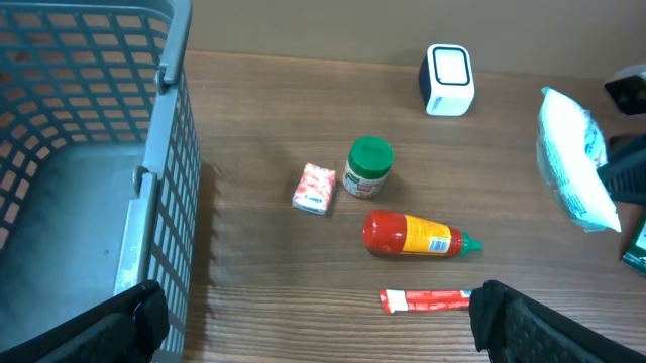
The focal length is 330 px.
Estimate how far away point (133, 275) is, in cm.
17.7
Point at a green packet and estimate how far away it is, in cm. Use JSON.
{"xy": [631, 258], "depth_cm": 52.4}
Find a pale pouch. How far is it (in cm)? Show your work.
Pixel: (570, 146)
Edges: (539, 167), (605, 155)
Span in the image = sqrt((605 - 539)**2 + (167 - 155)**2) = 67 px
True span ~ 5.8 cm
Depth = focal length * true span / span in the image = 330 * 5.8 / 67 = 28.6 cm
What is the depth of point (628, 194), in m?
0.282
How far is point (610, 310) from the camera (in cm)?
48.5
